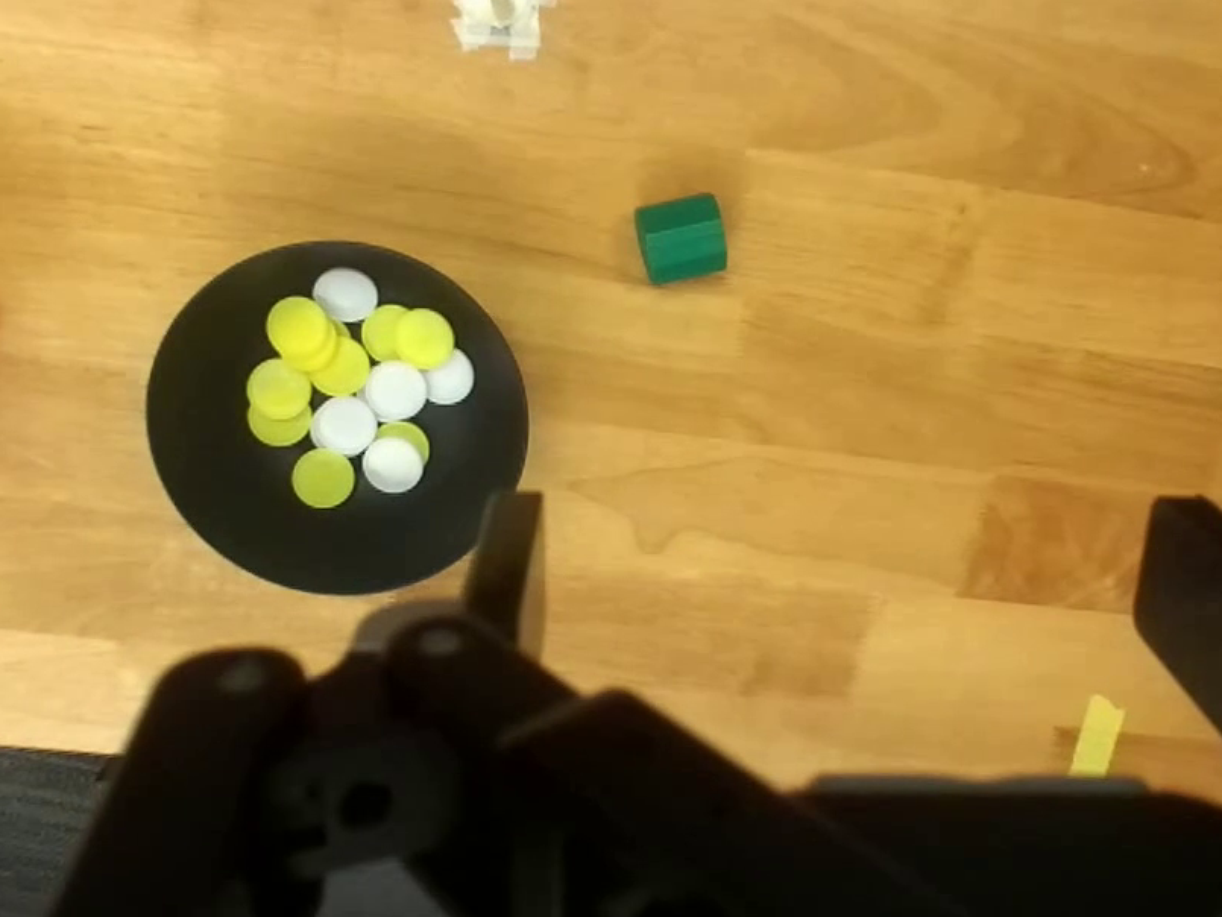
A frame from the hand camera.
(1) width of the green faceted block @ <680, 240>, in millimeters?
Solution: 41 mm
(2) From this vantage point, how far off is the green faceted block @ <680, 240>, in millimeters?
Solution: 523 mm
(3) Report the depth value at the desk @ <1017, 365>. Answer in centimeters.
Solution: 59.8 cm
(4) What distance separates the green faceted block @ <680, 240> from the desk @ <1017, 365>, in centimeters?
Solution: 20.7 cm
